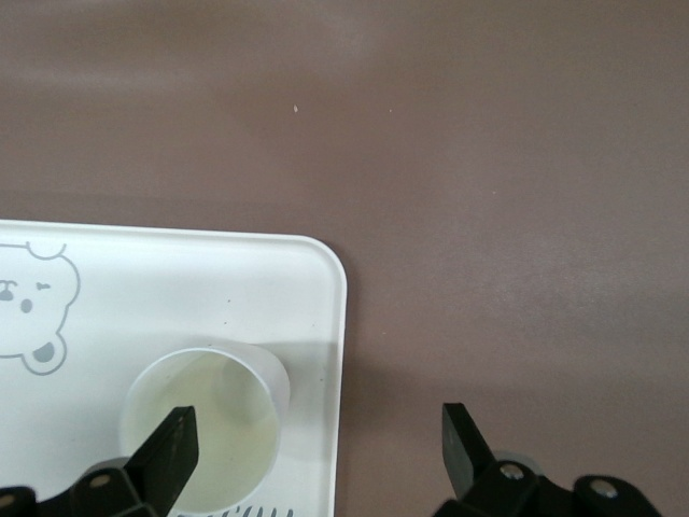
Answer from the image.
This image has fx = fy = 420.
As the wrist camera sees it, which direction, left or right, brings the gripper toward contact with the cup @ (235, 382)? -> left
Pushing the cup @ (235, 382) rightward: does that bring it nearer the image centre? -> yes
